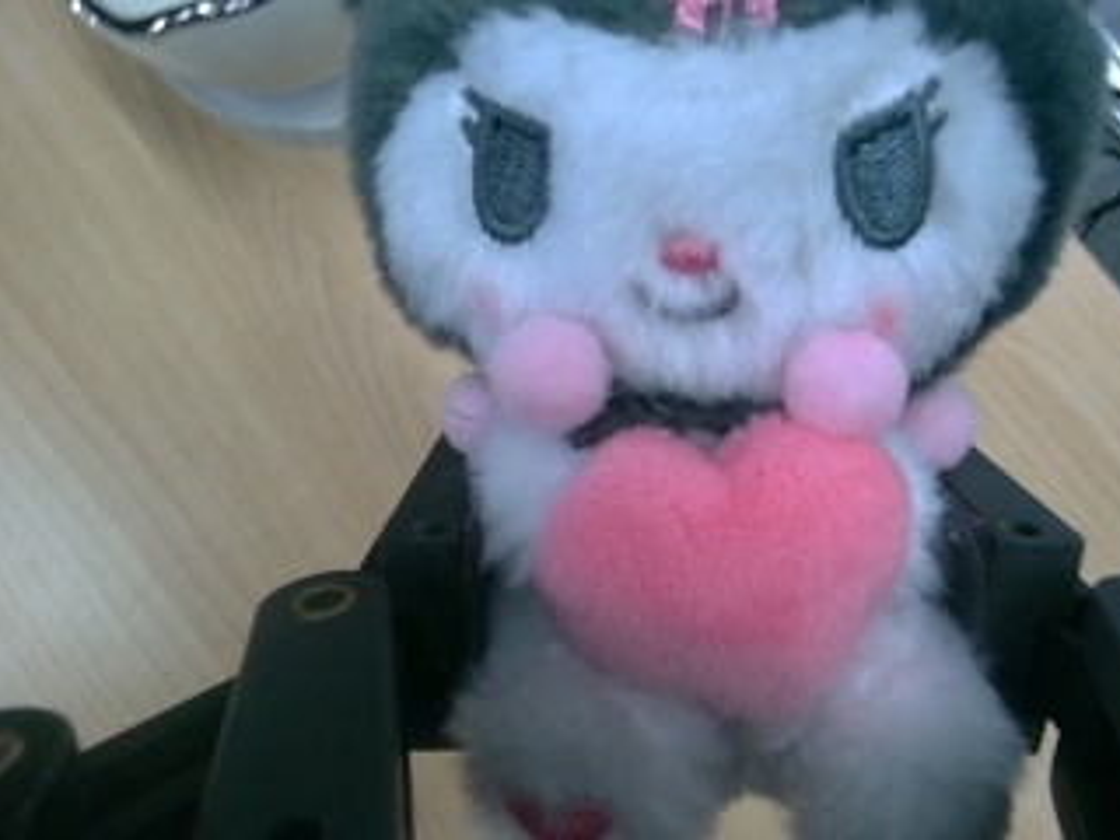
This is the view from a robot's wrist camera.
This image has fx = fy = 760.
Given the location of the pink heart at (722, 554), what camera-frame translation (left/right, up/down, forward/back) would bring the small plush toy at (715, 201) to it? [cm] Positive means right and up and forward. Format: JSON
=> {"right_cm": 0.1, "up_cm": -3.0, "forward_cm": 0.0}
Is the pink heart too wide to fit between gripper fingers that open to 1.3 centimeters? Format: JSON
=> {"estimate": true}
